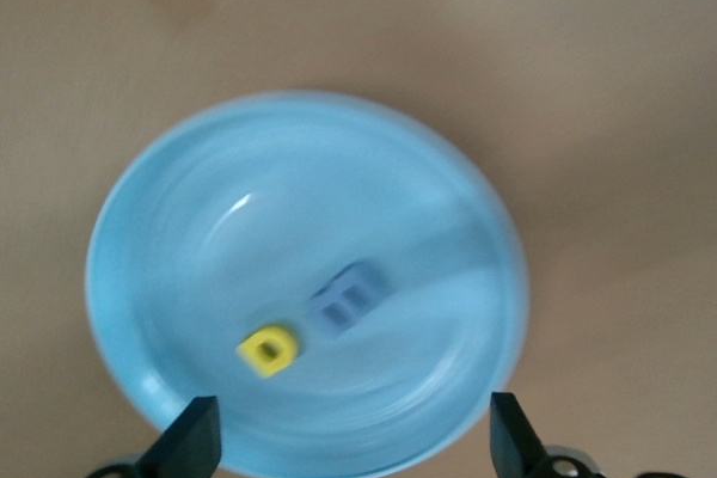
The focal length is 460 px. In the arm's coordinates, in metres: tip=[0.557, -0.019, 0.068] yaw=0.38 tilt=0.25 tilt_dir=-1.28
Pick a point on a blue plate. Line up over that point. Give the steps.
Blue plate: pixel (359, 165)
Where the gripper would land: (367, 309)
Gap right in the image: about -0.002 m
Gap up in the image: about 0.072 m
Image right, in the arm's axes = (cos(yaw), sin(yaw)) = (cos(0.38), sin(0.38)) = (0.929, 0.371)
Image up, in the arm's axes = (-sin(yaw), cos(yaw)) = (-0.371, 0.929)
Move = gap right * image right + gap up * image up = -0.002 * (0.929, 0.371) + 0.072 * (-0.371, 0.929) = (-0.029, 0.066) m
Goal = tip + move = (0.557, -0.019) + (-0.029, 0.066) = (0.528, 0.047) m
Length of the move = sqrt((-0.029)^2 + 0.066^2) = 0.072 m
Lined up already (within 0.02 m)? 0.072 >= 0.02, so no
